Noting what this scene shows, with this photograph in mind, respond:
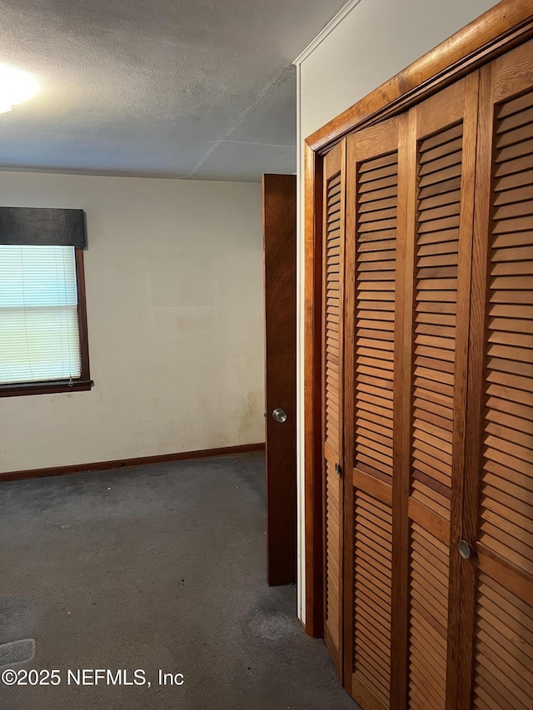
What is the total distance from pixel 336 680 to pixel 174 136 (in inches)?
112

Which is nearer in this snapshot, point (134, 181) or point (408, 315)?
point (408, 315)

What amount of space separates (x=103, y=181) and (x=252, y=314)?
161 cm

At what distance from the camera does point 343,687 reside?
1925mm

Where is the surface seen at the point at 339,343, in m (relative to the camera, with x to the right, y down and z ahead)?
(0.25, -0.04, 1.79)

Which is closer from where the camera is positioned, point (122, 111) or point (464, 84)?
point (464, 84)

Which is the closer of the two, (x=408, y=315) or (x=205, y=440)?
(x=408, y=315)

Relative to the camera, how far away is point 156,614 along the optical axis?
2.38 meters

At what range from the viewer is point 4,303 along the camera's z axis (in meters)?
3.96

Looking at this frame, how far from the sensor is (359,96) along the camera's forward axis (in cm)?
162

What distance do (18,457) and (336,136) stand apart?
3584 mm

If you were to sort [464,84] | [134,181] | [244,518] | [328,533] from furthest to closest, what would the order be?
1. [134,181]
2. [244,518]
3. [328,533]
4. [464,84]

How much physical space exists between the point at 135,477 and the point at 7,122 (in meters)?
2.61

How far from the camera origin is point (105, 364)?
4.25 metres

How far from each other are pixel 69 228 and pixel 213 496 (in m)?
2.30

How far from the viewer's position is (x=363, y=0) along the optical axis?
157 centimetres

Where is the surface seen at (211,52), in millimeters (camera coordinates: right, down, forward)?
(-207, -1135, 1947)

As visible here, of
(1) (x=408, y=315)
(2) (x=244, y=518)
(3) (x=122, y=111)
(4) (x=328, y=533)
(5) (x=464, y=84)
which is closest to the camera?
(5) (x=464, y=84)

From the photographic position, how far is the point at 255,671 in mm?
2020

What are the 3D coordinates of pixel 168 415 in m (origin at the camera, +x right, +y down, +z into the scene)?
(-0.84, 0.52, 4.45)

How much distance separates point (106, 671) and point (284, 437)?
1208mm

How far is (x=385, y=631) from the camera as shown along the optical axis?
5.39 feet

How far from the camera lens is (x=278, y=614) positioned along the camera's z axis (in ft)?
7.75
